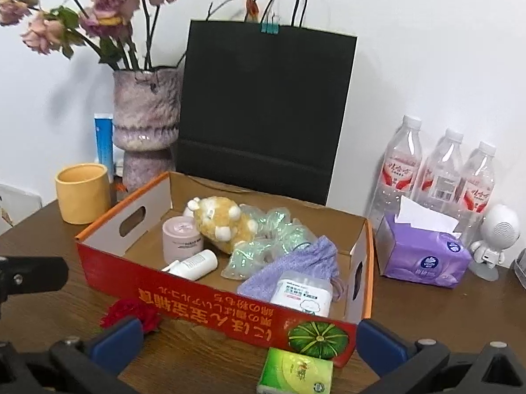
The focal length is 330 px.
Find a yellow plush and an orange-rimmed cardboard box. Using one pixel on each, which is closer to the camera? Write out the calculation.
Yellow plush: at (221, 220), depth ≈ 39.0 cm
Orange-rimmed cardboard box: at (133, 220), depth ≈ 45.7 cm
Depths: 39.0 < 45.7
Closer to the camera: yellow plush
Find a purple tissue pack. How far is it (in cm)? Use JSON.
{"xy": [417, 255], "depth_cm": 43.3}
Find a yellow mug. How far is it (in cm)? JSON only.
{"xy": [84, 184], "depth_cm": 46.9}
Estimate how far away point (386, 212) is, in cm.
52.5
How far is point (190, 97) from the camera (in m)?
0.474
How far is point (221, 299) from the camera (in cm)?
31.2
